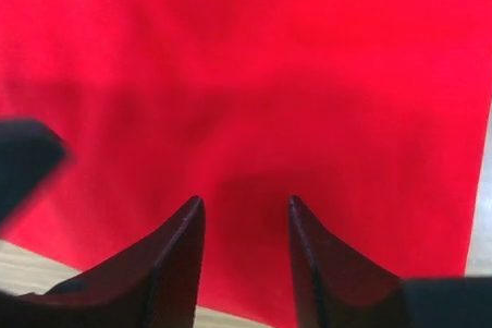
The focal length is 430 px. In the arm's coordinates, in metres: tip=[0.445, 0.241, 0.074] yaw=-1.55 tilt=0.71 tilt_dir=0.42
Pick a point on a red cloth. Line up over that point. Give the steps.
Red cloth: pixel (244, 48)
Going straight down, the gripper lands at: (278, 172)
Gap right in the picture ≈ -0.016 m
Gap up in the picture ≈ 0.053 m
Picture right, in the arm's axes = (cos(yaw), sin(yaw)) = (cos(-1.55), sin(-1.55)) = (0.021, -1.000)
Picture up, in the arm's axes = (-sin(yaw), cos(yaw)) = (1.000, 0.021)
Move = gap right × picture right + gap up × picture up = -0.016 × (0.021, -1.000) + 0.053 × (1.000, 0.021) = (0.053, 0.017) m
Goal = tip + move = (0.445, 0.241) + (0.053, 0.017) = (0.498, 0.258) m
Length of the move = √(0.053² + 0.017²) = 0.056 m
Lined up already (within 0.02 m)? 0.056 ≥ 0.02, so no
